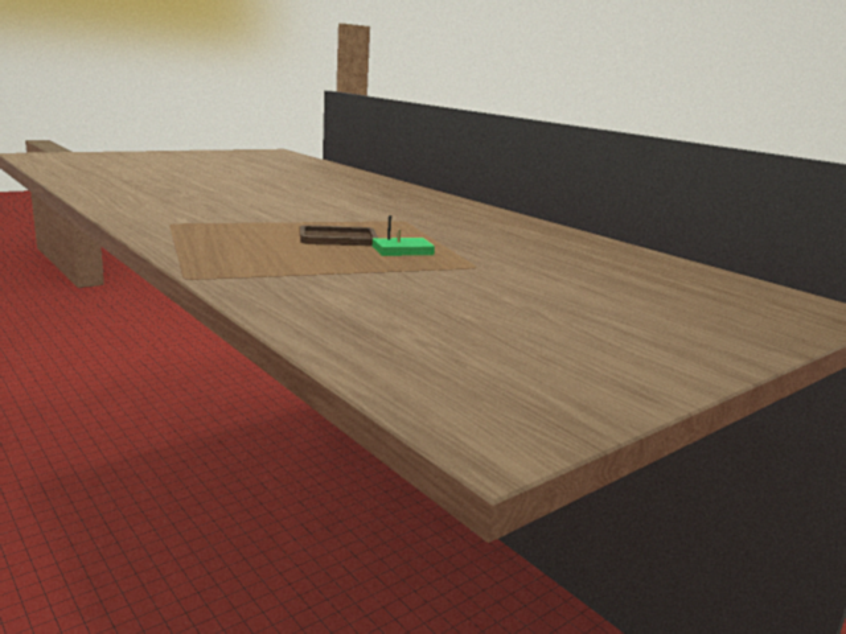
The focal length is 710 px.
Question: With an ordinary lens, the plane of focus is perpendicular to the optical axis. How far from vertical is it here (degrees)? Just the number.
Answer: 20

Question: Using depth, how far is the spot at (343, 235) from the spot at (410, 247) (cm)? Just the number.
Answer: 11

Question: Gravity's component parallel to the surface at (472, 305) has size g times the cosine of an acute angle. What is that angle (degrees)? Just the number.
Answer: 90

